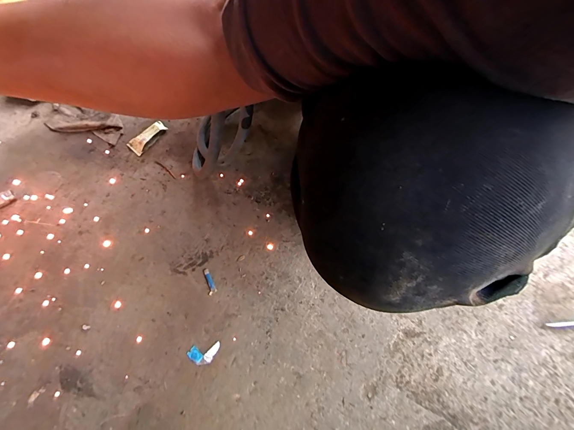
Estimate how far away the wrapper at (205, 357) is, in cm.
42.5
